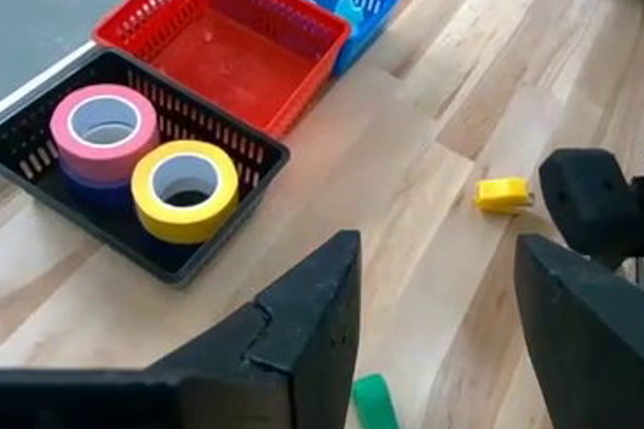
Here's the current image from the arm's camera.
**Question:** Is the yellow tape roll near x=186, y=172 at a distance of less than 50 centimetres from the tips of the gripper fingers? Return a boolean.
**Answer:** True

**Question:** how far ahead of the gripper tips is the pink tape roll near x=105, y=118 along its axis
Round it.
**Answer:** About 26 centimetres

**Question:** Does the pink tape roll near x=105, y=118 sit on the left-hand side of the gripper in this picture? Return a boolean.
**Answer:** True

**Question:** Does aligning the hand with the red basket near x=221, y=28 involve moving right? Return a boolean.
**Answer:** False

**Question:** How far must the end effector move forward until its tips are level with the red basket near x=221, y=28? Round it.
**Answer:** About 39 centimetres

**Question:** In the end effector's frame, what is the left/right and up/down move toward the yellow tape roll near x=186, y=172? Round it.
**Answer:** Left: 14 centimetres, then down: 7 centimetres

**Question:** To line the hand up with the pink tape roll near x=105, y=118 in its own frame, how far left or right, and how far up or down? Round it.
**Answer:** Left: 20 centimetres, then down: 4 centimetres

